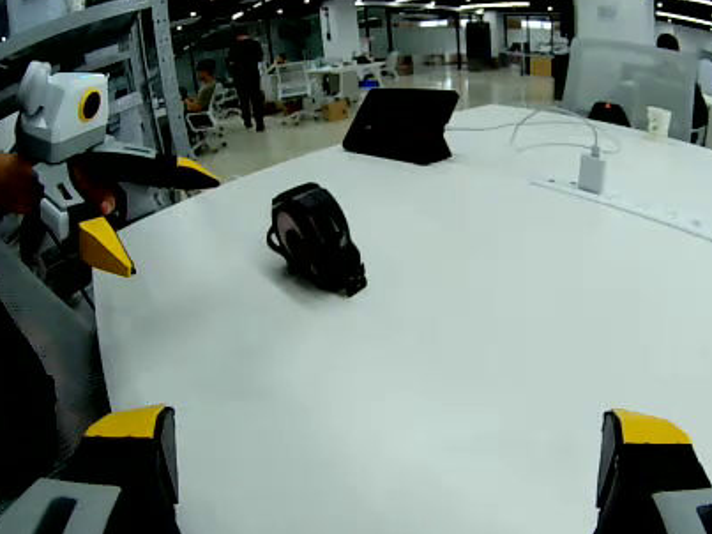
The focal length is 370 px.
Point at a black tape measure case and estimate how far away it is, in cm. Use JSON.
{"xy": [308, 234], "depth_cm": 32.5}
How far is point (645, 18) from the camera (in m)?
3.40
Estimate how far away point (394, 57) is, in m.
4.95
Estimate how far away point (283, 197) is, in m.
0.34
